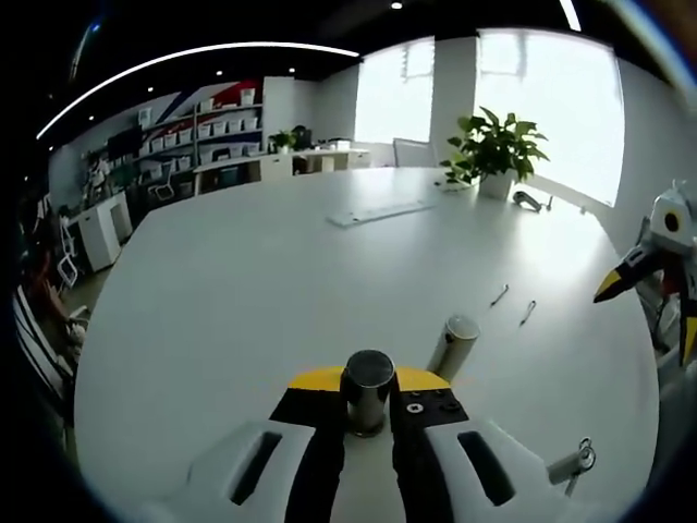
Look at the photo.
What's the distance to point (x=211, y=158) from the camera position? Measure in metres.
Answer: I'd estimate 3.59 m.
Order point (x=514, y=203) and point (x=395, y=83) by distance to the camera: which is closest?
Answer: Point (x=514, y=203) is nearer the lens.
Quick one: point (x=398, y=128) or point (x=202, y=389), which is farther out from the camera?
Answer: My answer is point (x=398, y=128).
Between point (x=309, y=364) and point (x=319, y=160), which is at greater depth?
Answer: Point (x=319, y=160), I'd say.
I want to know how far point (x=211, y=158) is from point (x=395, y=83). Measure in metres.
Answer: Approximately 3.77 m.
